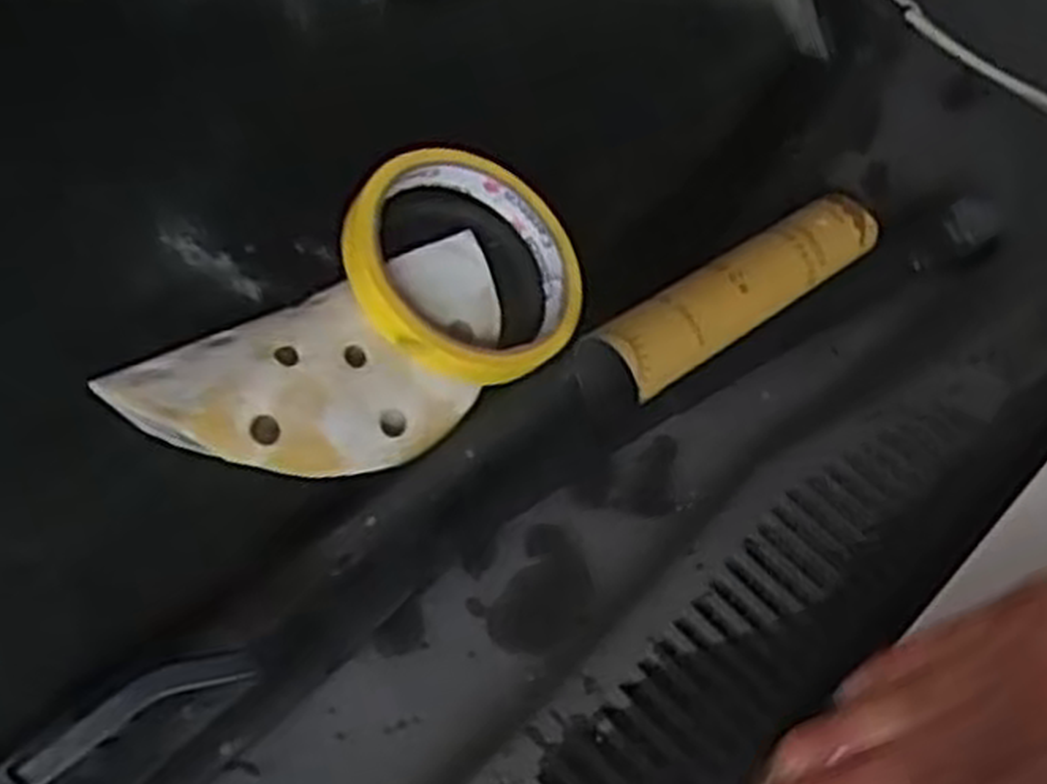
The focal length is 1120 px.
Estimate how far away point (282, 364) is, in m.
0.38
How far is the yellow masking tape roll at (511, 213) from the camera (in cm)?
41.9
